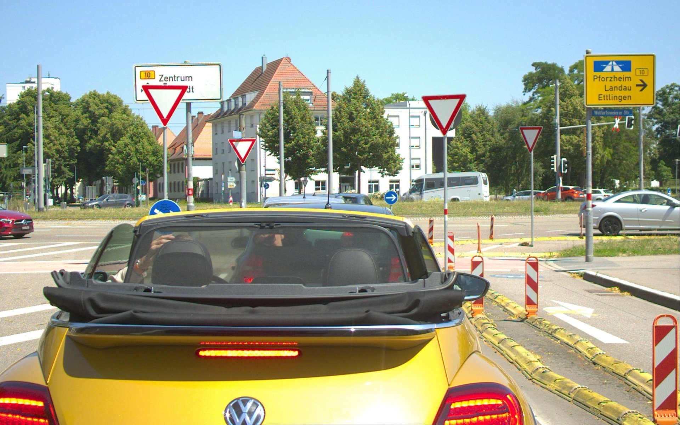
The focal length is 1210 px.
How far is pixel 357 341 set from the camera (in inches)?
144

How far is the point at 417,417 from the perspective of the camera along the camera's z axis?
342 centimetres

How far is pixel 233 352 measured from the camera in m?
3.49

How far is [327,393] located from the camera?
3412mm

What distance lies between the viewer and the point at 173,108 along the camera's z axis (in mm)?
21288

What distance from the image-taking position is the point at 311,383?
3461 millimetres

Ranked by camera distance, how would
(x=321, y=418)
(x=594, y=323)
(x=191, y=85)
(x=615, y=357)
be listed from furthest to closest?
(x=191, y=85)
(x=594, y=323)
(x=615, y=357)
(x=321, y=418)

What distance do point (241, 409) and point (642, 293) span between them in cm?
1591

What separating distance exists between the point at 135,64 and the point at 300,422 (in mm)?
22770

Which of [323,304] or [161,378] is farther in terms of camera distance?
[323,304]

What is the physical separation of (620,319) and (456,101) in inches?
292

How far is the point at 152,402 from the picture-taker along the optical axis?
135 inches

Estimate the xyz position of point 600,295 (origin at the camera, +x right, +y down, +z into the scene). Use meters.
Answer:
(4.00, 1.32, 18.45)

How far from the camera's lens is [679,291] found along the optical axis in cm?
1748

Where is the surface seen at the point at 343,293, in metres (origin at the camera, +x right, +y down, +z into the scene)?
(0.02, 0.32, 4.65)

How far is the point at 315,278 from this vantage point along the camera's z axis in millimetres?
4635

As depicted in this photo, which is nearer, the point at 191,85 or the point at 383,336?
the point at 383,336

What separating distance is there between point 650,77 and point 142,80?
1061 cm

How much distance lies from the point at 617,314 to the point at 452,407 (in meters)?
12.5

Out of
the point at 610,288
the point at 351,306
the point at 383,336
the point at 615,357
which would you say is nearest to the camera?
the point at 383,336

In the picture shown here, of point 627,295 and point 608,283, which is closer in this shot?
point 627,295

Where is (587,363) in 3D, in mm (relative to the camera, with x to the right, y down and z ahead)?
(2257, 1393, 10975)

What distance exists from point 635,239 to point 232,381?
31.5 meters
